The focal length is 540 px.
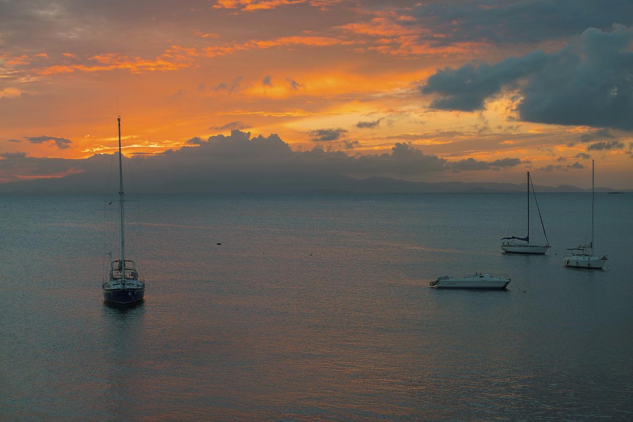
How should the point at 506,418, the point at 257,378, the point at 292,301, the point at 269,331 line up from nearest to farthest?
1. the point at 506,418
2. the point at 257,378
3. the point at 269,331
4. the point at 292,301

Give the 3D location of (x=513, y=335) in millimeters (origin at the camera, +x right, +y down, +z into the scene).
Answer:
(19909, 12565, 54250)

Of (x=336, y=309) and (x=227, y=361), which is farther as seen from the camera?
(x=336, y=309)

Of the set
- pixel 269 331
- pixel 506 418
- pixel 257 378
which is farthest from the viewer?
pixel 269 331

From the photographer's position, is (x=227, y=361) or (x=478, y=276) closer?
(x=227, y=361)

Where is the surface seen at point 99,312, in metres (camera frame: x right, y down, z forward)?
(-25.52, 11.90, 63.19)

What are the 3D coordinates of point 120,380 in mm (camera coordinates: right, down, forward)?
(-15484, 13375, 42406)

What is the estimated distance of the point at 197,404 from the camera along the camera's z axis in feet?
125

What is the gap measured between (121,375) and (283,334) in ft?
54.1

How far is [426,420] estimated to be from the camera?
3581 cm

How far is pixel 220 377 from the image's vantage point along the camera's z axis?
140ft

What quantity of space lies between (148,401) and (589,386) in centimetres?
3284

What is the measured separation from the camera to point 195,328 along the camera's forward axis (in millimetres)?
56250

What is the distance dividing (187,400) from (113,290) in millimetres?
30491

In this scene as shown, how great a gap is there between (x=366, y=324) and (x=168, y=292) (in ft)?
101

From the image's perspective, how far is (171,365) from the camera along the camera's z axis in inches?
1789

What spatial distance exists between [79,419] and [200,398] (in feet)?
26.4

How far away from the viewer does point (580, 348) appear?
49.7 m

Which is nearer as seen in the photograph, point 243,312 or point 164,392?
point 164,392

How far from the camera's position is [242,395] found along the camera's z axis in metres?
39.6

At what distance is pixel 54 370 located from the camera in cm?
4469

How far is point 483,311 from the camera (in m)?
64.6

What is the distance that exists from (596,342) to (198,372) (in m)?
37.3
